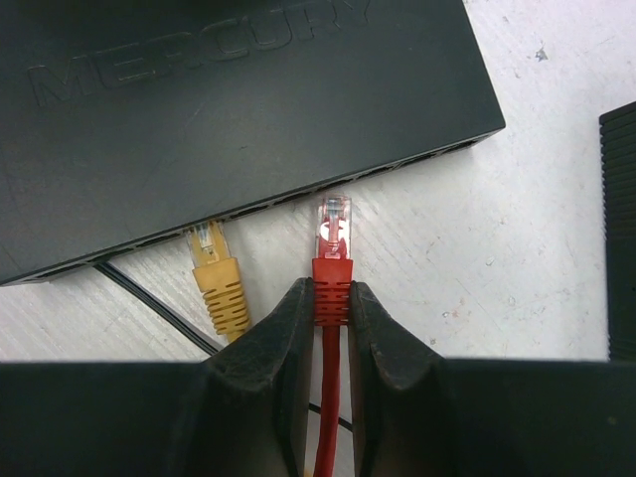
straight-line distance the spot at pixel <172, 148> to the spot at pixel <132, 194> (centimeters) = 1.7
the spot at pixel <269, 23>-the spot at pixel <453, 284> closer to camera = spot at pixel <269, 23>
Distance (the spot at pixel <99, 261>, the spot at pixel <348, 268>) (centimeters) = 7.9
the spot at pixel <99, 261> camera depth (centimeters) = 14.0
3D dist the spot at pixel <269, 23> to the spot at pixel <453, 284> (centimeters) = 10.9
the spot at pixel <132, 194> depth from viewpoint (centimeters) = 12.4
